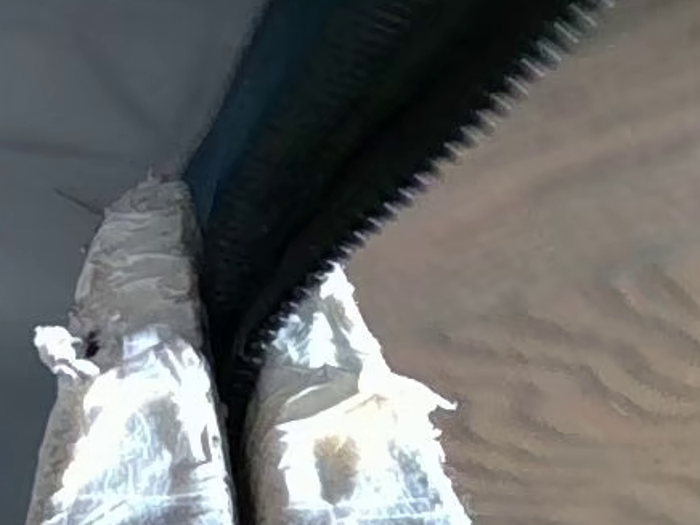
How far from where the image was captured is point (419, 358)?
1.008ft

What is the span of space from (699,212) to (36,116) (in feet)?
0.568

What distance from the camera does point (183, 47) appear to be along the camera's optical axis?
0.256 metres

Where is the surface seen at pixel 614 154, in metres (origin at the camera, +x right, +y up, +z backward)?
(0.064, 0.027, -0.280)

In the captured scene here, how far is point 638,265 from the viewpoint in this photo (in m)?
0.295

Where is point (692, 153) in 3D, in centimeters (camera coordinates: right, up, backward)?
(8.2, 2.7, -28.0)

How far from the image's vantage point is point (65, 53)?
255 millimetres

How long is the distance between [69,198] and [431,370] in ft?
0.378

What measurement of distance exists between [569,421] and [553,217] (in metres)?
0.066

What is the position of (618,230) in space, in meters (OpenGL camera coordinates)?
(0.067, 0.008, -0.290)

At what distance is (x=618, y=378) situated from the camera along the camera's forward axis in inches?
12.24

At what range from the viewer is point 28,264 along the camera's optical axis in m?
0.283

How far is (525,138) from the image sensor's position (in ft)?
0.912

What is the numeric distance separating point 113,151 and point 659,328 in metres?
0.156

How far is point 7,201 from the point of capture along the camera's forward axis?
0.274 metres

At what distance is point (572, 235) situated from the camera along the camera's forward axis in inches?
11.44
